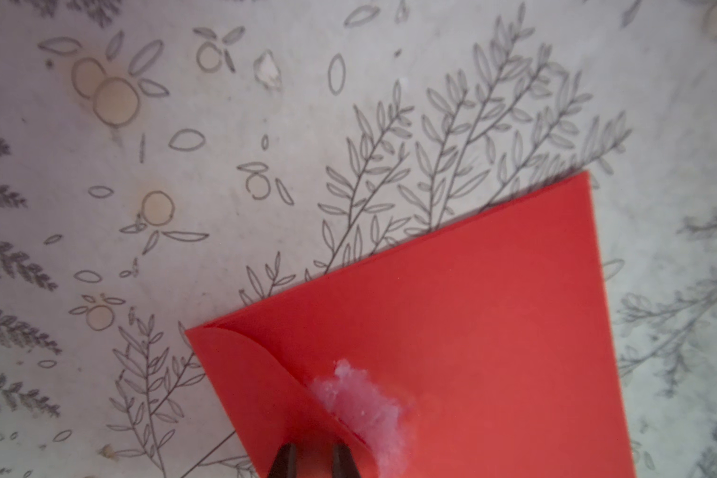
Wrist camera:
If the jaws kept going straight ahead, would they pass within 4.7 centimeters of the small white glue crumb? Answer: nope
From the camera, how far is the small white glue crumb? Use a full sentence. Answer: Along the camera's viewing axis, the small white glue crumb is 7.0 centimeters out.
